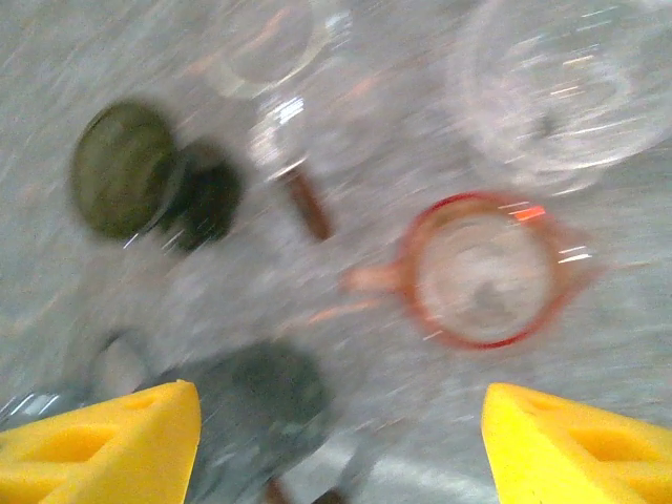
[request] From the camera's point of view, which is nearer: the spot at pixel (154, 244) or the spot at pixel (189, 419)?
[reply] the spot at pixel (189, 419)
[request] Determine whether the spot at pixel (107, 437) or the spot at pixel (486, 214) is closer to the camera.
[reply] the spot at pixel (107, 437)
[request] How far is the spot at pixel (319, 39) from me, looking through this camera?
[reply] 33.8 cm
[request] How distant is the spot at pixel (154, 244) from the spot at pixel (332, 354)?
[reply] 19.6 cm
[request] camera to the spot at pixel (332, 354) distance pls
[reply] 30.3 cm
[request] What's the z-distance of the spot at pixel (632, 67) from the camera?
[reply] 25.6 cm
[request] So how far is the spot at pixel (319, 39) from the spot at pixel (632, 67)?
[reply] 22.5 cm
